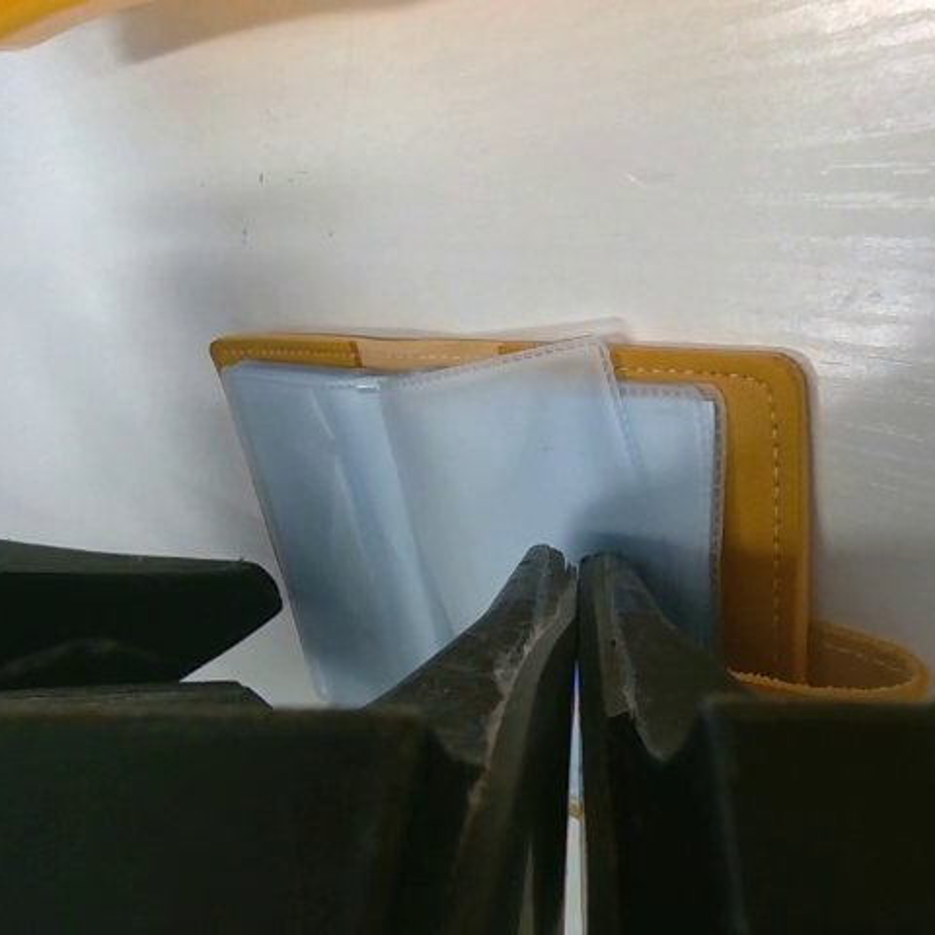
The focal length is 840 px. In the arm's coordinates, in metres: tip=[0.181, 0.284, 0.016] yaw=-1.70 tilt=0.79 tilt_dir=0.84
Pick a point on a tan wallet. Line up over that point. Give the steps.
Tan wallet: at (803, 657)
Going straight down, the gripper lands at: (614, 544)
Offset right in the image ≈ 0.040 m
Offset up in the image ≈ -0.005 m
Image right, in the arm's axes = (cos(yaw), sin(yaw)) = (cos(-1.70), sin(-1.70)) = (-0.129, -0.992)
Image up, in the arm's axes = (-sin(yaw), cos(yaw)) = (0.992, -0.129)
Move = offset right × image right + offset up × image up = 0.040 × (-0.129, -0.992) + (-0.005) × (0.992, -0.129) = (-0.010, -0.039) m
Target = tip + move = (0.181, 0.284) + (-0.010, -0.039) = (0.171, 0.245) m
Length of the move = √((-0.010)² + (-0.039)²) = 0.040 m
Lined up before the move (within 0.02 m)? 0.040 ≥ 0.02, so no
